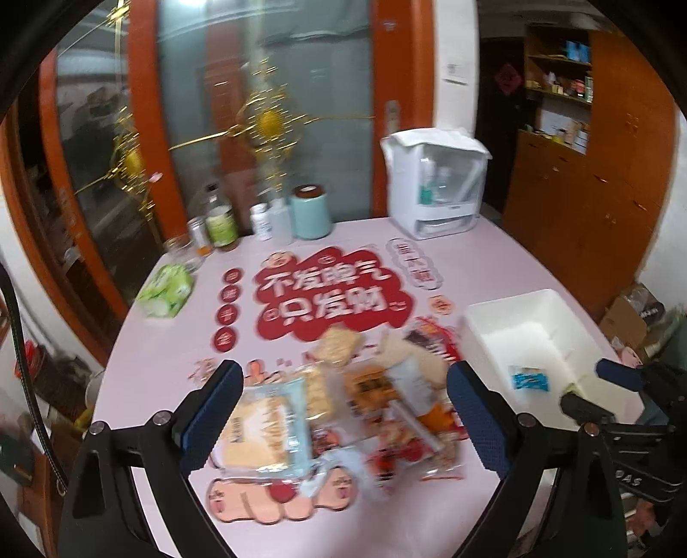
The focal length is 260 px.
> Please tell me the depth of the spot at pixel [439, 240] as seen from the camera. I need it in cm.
About 71 centimetres
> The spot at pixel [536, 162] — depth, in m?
About 1.48 metres
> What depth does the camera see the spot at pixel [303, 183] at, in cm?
About 74 centimetres
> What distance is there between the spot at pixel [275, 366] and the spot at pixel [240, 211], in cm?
About 52 centimetres
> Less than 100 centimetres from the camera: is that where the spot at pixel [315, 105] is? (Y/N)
Y
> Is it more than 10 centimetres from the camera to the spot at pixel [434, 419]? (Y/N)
Y
